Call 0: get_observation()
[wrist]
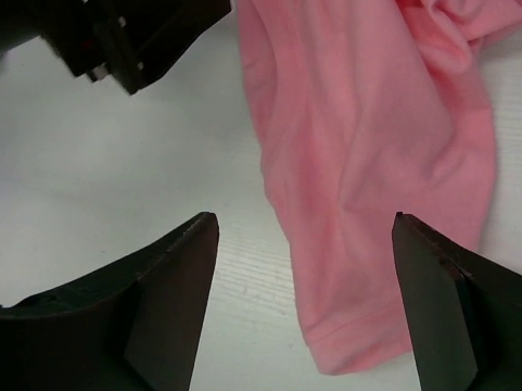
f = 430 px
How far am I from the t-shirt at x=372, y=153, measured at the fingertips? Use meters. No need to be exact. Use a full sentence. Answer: Distance from the claw tips to the t-shirt at x=372, y=153 is estimated at 0.11 meters.
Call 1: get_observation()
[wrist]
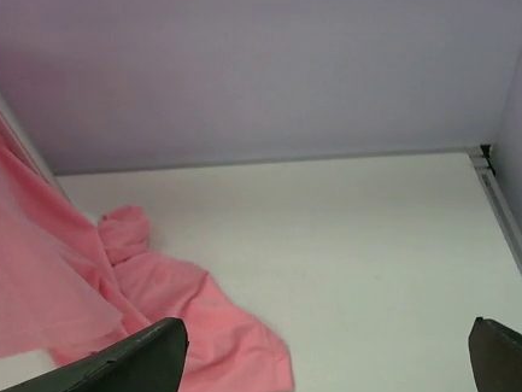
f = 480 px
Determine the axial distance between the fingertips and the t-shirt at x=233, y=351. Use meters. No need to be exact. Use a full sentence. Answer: For the fingertips to be even with the t-shirt at x=233, y=351, the arm must advance 0.19 meters.
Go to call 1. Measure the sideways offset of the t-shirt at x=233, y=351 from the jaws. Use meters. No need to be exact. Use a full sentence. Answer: The side offset from the fingertips to the t-shirt at x=233, y=351 works out to 0.10 meters left.
